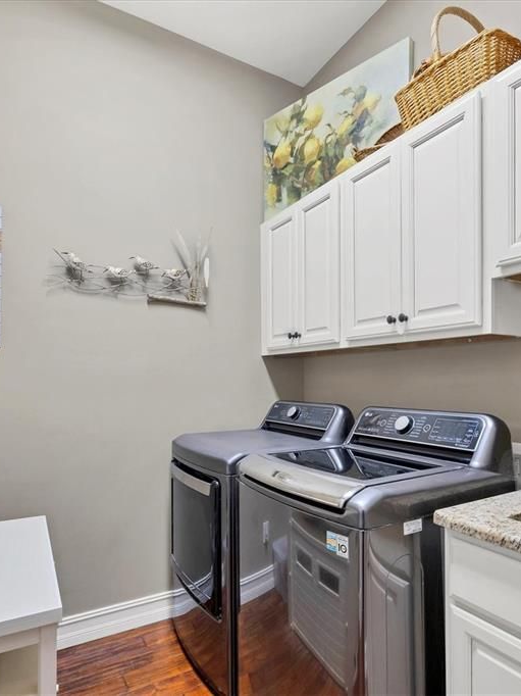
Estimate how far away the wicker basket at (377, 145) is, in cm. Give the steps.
Edges: (353, 158), (403, 127)
Physical size ≈ 25.1 cm
Size in pixels = √((403 − 353)² + (158 − 127)²) = 59 px
Focal length ≈ 460 px
Depth = focal length × physical size / size in pixels = 460 × 25.1 / 59 = 195.7 cm
